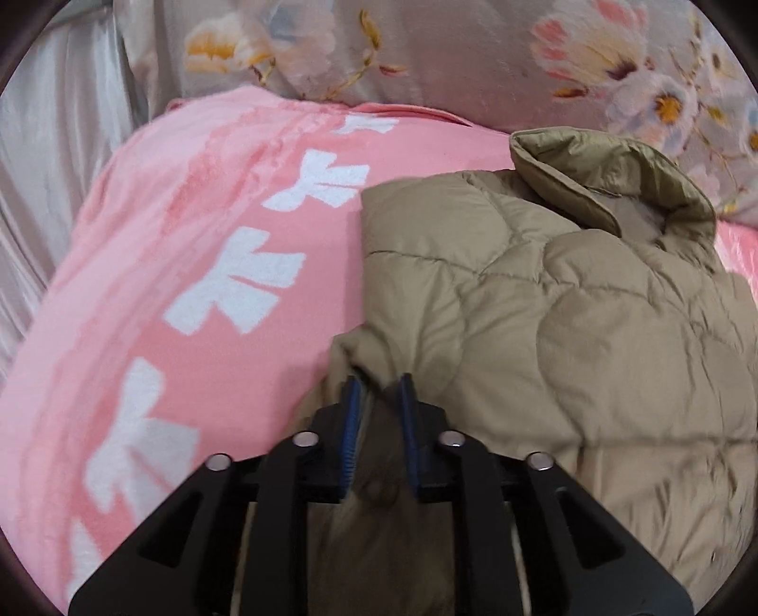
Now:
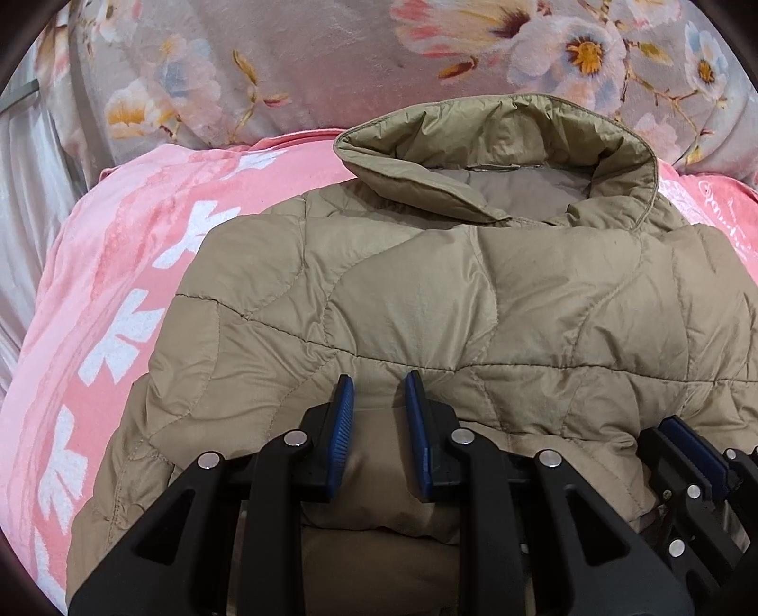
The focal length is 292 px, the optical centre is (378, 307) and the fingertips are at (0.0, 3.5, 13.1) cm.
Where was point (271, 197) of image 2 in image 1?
[405, 164]
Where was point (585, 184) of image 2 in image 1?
[661, 221]
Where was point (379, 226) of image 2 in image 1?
[556, 216]
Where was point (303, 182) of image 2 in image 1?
[438, 158]
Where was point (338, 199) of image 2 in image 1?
[497, 186]
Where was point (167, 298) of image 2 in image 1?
[302, 243]
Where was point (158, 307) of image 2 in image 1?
[293, 251]
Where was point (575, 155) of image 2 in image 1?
[661, 199]
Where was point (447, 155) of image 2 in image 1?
[577, 173]
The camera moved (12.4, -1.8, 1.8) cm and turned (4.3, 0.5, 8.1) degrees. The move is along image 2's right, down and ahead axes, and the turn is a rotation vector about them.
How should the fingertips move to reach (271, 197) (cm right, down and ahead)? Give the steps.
Match in image 1: (405, 164)
Lens distortion: too large to triangulate
Depth ~ 28.8 cm
Right of the camera ~ -11.7 cm
Down from the camera ~ -12.0 cm
Offset = (right, down, depth) - fingertips = (-11.7, -12.0, 28.8) - (0.0, 3.5, 13.1) = (-11.7, -15.5, 15.7) cm
Between the fingers? no
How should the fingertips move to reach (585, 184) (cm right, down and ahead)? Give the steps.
Match in image 1: (661, 221)
Lens distortion: too large to triangulate
Depth ~ 19.4 cm
Right of the camera ~ 18.4 cm
Down from the camera ~ -10.9 cm
Offset = (right, down, depth) - fingertips = (18.4, -10.9, 19.4) - (0.0, 3.5, 13.1) = (18.4, -14.4, 6.3) cm
Between the fingers? no
